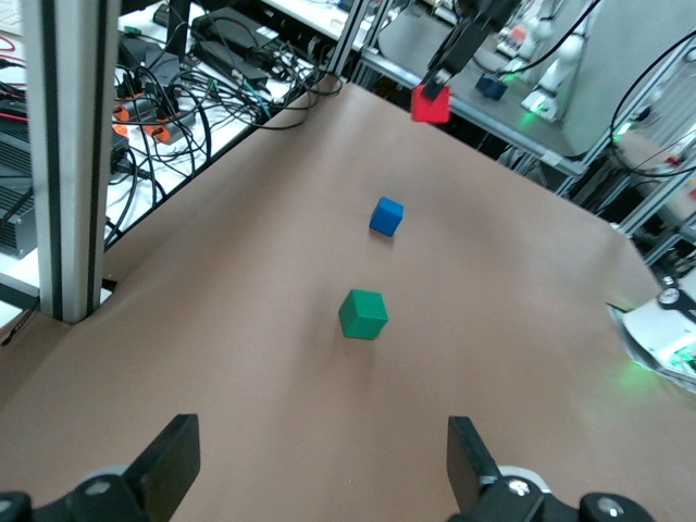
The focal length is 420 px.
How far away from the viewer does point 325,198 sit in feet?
2.755

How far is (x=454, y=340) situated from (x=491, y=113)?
168.1 cm

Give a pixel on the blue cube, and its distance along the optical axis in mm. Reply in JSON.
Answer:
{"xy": [386, 215], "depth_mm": 809}

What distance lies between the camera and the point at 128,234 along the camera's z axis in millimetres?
564

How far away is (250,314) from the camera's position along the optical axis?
0.556 m

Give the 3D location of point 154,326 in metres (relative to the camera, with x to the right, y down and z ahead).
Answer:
(-0.227, 0.070, 0.484)

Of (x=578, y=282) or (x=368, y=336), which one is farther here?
(x=578, y=282)

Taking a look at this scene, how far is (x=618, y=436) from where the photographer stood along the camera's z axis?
27.14 inches

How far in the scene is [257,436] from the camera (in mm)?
445

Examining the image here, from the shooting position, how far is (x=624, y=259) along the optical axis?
1328 millimetres

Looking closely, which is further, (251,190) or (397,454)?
(251,190)

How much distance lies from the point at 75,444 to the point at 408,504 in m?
0.337

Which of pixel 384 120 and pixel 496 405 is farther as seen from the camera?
pixel 384 120

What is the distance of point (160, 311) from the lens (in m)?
0.501

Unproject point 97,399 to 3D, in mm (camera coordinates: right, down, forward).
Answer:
(-246, 129, 404)

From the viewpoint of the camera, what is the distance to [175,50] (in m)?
0.929

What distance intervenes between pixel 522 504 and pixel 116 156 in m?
0.687

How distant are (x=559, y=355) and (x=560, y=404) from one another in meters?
0.125

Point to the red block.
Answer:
[432, 103]
